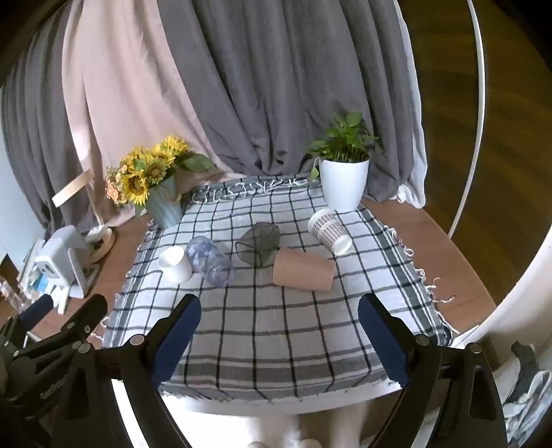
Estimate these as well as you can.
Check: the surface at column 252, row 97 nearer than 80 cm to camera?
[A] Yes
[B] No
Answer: [A]
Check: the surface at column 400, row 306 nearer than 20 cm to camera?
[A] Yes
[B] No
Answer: [B]
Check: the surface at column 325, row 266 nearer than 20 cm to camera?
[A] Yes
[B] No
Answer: [B]
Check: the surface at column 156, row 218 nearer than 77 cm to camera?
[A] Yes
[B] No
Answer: [A]
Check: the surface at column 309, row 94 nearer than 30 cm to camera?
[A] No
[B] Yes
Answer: [A]
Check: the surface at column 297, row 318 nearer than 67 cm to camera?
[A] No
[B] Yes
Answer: [B]
